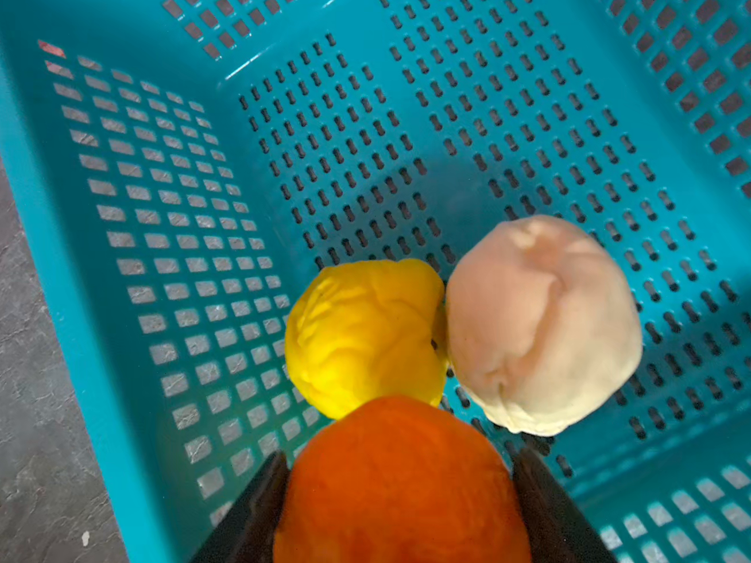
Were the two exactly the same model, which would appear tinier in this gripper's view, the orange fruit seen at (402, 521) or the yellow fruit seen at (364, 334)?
The yellow fruit.
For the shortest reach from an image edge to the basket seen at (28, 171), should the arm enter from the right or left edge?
Left.
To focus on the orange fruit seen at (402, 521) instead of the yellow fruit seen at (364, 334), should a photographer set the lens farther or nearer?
Nearer.
